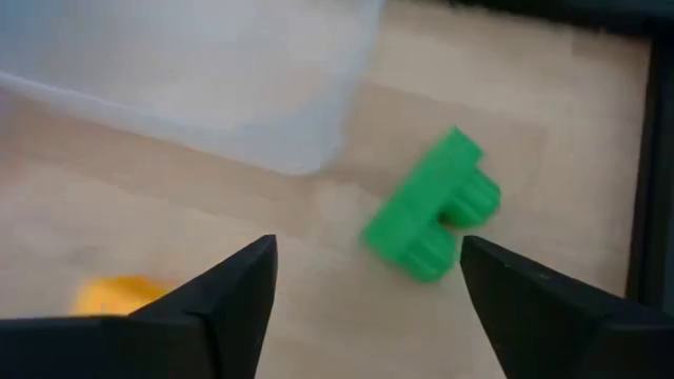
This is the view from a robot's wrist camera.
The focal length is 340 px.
Prompt: How much left-right adjustment before the fingers are lined up with the green brick?
Response: right 1.4 inches

Prompt: gripper pushed 3 inches where it points... still short of the green brick? (Y/N)
Response: N

